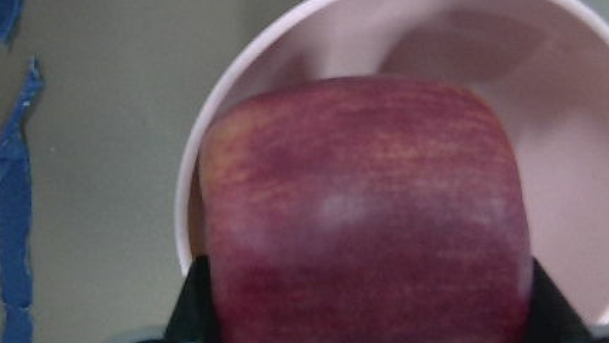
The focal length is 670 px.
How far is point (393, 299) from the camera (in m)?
0.122
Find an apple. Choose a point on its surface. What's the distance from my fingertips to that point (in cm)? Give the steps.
Where the fingertips would meet: pixel (364, 291), depth ≈ 15.9 cm
Apple: pixel (366, 232), depth ≈ 12.1 cm
Forward = object depth - fingertip depth = 12.1 - 15.9 = -3.8 cm
Right of the fingertips ≈ -0.2 cm
Down from the fingertips ≈ -2.0 cm
Total distance = √(forward² + right² + down²) = √((-3.8)² + (-0.2)² + (-2.0)²) = 4.3 cm
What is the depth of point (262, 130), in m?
0.131
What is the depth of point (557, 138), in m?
0.198
